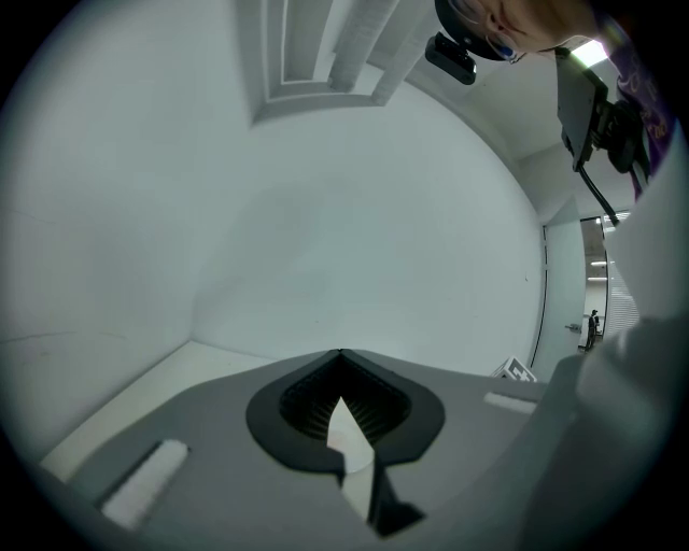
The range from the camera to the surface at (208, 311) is 42 cm.
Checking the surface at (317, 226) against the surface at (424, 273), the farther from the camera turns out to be the surface at (424, 273).
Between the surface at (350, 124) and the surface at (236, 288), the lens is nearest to the surface at (236, 288).
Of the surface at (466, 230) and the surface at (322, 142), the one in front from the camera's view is the surface at (322, 142).
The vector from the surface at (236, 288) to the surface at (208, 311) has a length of 12 cm.
